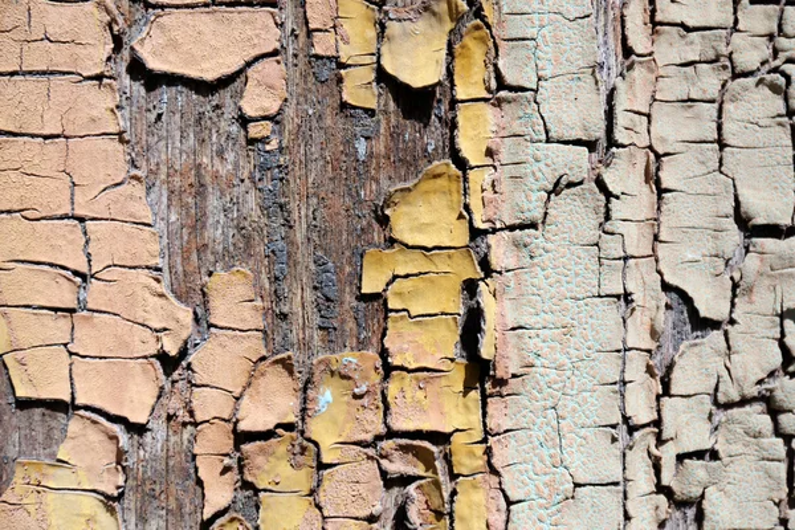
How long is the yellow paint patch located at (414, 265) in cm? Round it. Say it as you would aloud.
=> two centimetres
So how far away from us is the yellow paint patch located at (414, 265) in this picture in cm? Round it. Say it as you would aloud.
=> twenty-two centimetres
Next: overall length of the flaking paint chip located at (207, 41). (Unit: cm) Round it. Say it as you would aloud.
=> three centimetres
